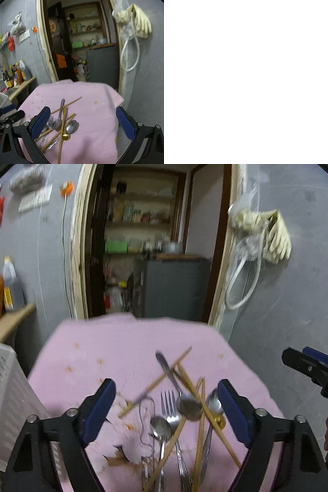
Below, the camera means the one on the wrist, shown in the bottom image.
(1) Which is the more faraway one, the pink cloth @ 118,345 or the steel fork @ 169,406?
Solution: the pink cloth
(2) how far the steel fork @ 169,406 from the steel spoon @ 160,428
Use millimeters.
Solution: 42 mm
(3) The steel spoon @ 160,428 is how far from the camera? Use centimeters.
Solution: 18.8 cm
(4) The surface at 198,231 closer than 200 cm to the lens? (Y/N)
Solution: Y
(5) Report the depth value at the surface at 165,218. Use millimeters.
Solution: 1570 mm
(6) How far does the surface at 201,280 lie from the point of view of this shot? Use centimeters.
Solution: 111.3 cm
